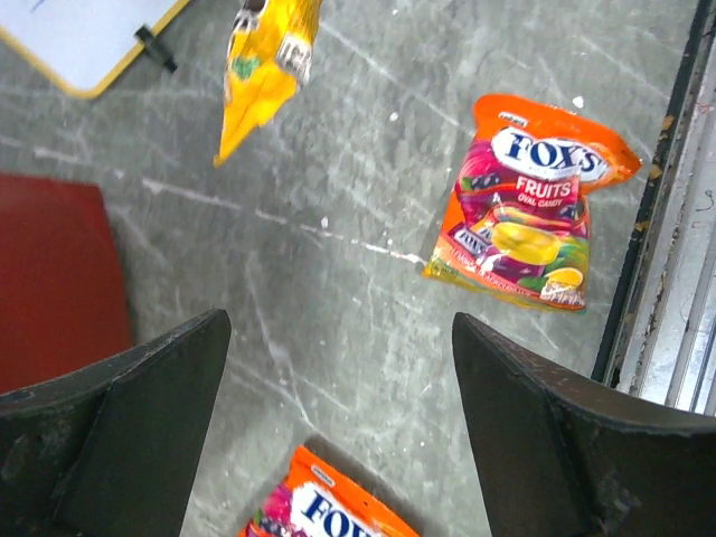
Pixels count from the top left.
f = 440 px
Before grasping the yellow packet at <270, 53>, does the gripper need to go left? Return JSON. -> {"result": true}
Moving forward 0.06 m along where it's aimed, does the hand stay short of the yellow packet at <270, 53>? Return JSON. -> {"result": true}
